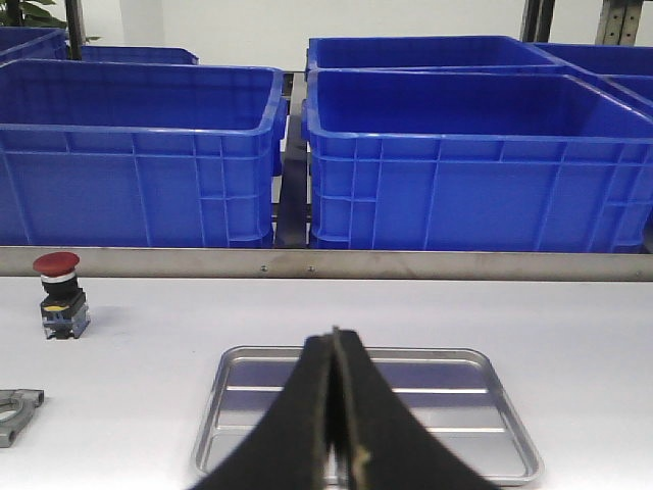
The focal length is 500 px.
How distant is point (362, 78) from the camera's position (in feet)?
2.669

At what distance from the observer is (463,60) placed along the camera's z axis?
1.115 m

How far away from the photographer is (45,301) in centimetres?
46.7

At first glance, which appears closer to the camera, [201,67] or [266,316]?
[266,316]

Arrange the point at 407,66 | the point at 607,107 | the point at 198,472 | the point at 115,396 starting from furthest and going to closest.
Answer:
the point at 407,66 → the point at 607,107 → the point at 115,396 → the point at 198,472

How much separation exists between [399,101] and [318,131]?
323mm

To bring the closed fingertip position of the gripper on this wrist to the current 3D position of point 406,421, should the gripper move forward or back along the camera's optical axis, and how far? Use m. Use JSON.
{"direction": "back", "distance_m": 0.039}

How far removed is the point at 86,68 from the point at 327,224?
491 mm

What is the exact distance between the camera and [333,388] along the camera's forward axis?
0.296ft

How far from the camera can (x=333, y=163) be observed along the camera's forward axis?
22.04 inches

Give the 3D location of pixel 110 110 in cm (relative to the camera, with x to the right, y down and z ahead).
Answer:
(-34.7, -20.0, 82.5)

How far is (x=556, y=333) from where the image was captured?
1.675 feet

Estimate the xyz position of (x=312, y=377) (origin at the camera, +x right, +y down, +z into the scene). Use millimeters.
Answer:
(-2, 26, 91)

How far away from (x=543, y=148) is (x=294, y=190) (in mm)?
353

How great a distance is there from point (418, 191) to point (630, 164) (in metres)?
0.228

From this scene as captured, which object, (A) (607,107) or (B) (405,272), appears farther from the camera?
(A) (607,107)

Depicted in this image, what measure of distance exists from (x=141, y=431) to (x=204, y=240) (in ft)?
0.879

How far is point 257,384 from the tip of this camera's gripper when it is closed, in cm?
32.4

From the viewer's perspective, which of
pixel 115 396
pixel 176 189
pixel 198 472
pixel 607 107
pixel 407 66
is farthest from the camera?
pixel 407 66

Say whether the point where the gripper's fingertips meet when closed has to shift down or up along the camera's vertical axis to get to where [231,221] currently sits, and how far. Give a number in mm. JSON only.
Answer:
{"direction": "up", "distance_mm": 46}

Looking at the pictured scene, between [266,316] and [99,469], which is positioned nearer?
[99,469]

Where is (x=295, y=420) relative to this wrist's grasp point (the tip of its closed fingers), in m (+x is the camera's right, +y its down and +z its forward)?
(-0.007, -0.003, -0.038)

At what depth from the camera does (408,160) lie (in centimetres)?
55.3

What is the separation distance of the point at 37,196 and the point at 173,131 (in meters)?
0.180

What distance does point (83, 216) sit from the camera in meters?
0.585

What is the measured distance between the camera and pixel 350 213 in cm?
59.2

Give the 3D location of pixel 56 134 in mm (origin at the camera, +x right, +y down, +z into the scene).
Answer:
(-280, -104, 533)
